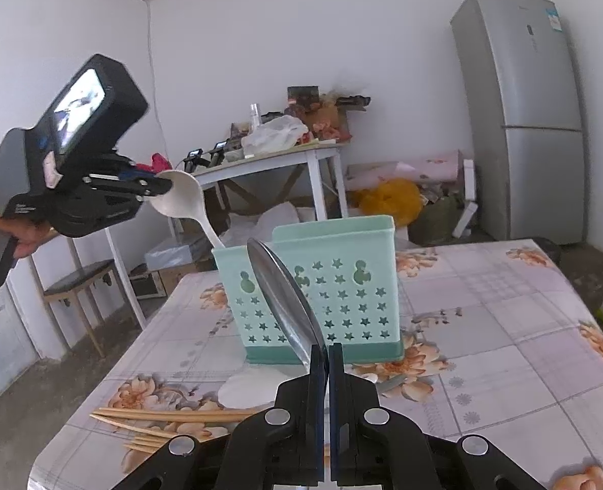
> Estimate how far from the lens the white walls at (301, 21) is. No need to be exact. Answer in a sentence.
From the lens, the white walls at (301, 21) is about 1.9 m away.
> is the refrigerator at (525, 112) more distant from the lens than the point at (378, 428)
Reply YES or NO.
YES
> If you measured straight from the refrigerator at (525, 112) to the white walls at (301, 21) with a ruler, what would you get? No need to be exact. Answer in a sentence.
The distance of the refrigerator at (525, 112) from the white walls at (301, 21) is about 1.7 m.
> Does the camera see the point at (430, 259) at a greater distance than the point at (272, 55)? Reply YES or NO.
NO
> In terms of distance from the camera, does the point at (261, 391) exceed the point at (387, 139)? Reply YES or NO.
NO
